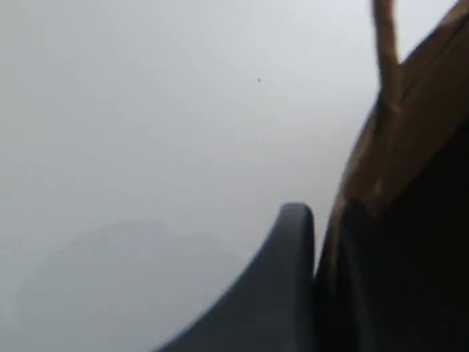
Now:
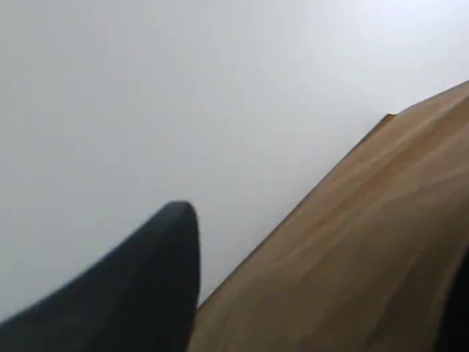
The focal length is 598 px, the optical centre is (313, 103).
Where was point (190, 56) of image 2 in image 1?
out of view
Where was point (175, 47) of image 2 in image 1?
out of view
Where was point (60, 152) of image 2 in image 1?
out of view
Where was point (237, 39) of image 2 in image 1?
out of view
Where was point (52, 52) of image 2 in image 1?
out of view
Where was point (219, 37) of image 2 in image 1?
out of view
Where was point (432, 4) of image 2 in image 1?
out of view
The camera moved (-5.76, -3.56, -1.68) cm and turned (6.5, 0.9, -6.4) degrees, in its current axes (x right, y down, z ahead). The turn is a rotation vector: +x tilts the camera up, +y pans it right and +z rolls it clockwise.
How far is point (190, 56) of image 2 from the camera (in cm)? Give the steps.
In image 1: out of view, so can't triangulate
Depth ≈ 38.1 cm
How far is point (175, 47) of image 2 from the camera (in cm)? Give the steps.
In image 1: out of view, so can't triangulate
Depth ≈ 37.9 cm
